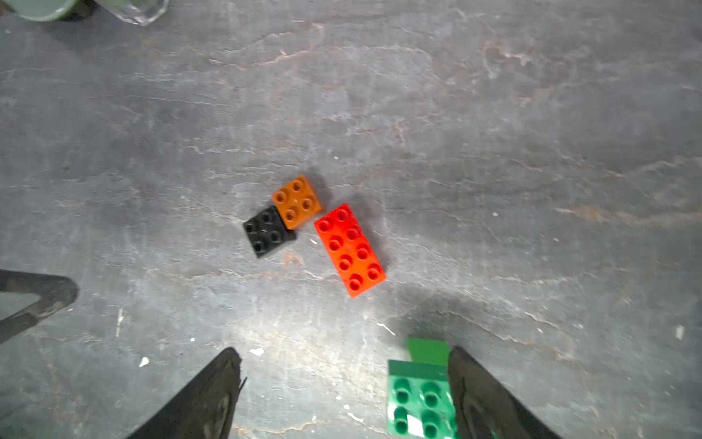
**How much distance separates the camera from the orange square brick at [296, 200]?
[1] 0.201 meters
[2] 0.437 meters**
1

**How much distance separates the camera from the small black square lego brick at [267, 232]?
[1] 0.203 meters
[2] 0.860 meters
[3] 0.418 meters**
1

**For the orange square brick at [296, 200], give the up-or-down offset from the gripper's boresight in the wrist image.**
up: 0.011 meters

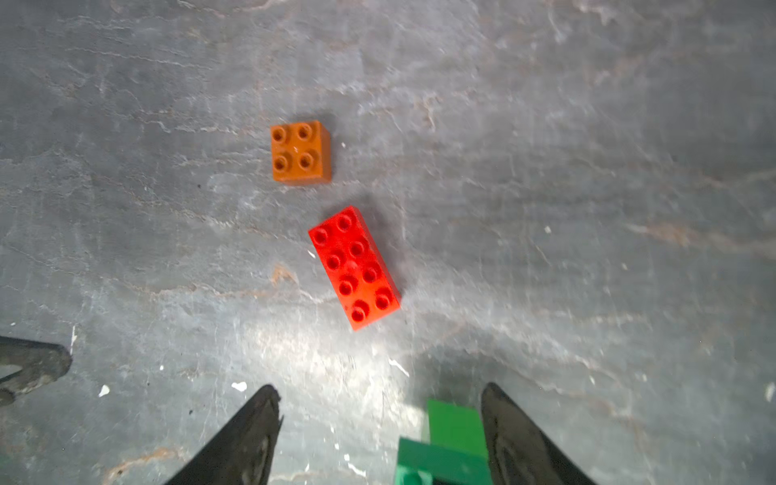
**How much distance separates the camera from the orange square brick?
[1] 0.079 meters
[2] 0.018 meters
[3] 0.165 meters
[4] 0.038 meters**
3

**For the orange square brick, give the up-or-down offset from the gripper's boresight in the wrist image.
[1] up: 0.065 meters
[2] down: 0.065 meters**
1

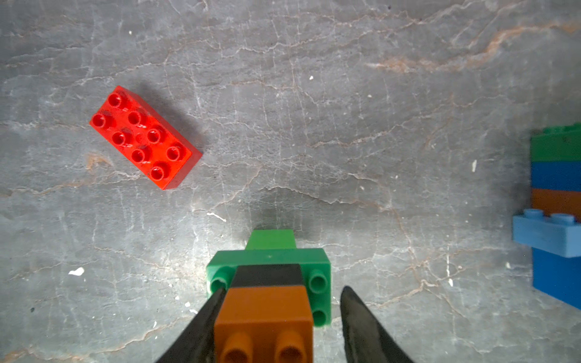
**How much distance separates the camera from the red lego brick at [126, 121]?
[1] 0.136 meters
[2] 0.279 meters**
1

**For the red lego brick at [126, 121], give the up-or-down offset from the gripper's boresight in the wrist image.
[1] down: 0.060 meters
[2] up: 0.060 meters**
2

